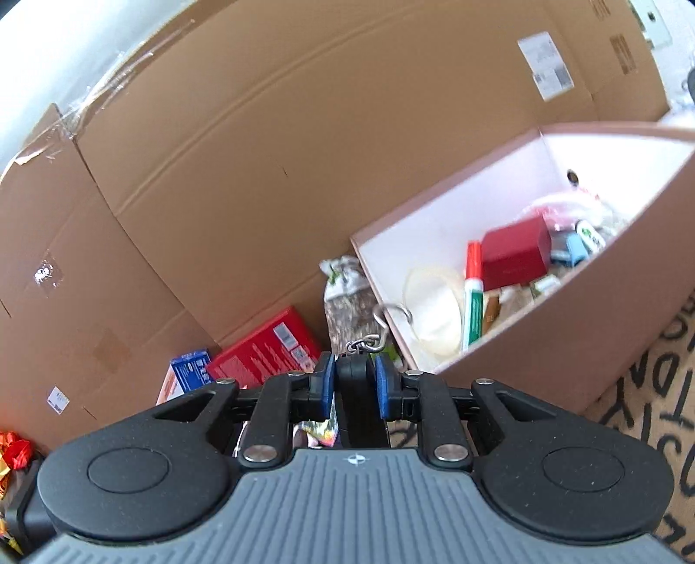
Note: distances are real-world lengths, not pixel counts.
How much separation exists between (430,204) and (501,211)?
10.0 centimetres

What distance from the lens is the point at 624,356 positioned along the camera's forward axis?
15.9 centimetres

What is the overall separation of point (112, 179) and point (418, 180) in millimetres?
388

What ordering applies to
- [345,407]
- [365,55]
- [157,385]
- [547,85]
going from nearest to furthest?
[345,407]
[365,55]
[547,85]
[157,385]

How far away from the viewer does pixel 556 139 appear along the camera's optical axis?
332mm

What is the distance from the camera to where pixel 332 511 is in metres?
0.043

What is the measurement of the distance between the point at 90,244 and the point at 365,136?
0.392m

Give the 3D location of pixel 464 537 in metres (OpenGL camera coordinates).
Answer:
(0.016, -0.038, -0.035)

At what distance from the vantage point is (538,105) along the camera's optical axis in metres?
0.345

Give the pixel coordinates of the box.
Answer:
[564, 347]

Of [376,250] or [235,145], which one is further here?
[376,250]

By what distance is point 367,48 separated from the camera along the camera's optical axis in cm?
30.1

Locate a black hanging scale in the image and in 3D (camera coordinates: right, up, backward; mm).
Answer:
[359, 416], at (1, -51, -115)

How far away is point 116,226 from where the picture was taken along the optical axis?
1.094ft

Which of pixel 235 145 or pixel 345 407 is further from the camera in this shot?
pixel 235 145

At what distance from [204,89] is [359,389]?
36.3 cm

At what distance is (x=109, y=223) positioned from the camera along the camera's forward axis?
13.02 inches

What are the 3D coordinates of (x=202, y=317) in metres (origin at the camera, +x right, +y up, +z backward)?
(-0.204, -0.047, -0.393)

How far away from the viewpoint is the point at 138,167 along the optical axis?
31.3 centimetres
